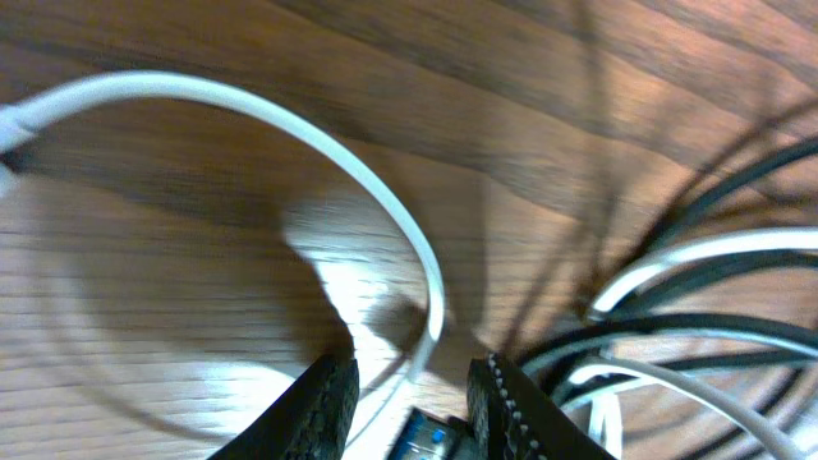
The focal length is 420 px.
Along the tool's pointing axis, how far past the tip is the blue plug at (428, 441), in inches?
0.2 in.
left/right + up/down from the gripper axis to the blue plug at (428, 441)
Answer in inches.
Right by 0.2 in and down by 1.2 in.
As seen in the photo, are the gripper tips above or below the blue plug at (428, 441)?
Above.
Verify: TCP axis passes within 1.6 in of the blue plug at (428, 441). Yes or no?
Yes.
